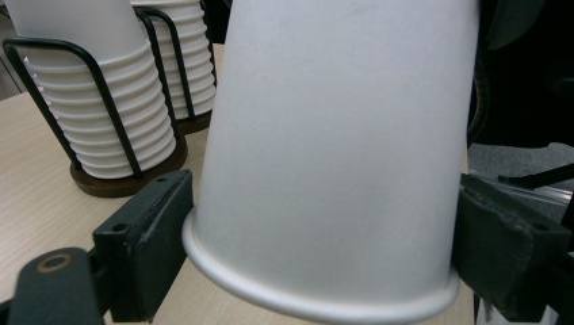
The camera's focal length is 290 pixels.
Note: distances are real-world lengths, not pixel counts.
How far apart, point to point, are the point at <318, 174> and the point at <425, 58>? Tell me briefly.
Around 1.3 in, point to point.

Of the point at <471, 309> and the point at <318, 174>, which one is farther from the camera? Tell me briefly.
The point at <471, 309> is the more distant one.

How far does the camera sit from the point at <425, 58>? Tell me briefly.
Roughly 2.4 in.

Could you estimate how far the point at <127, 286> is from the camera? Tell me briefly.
About 2.6 in from the camera.

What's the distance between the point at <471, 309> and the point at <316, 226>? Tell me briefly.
approx 6.6 in

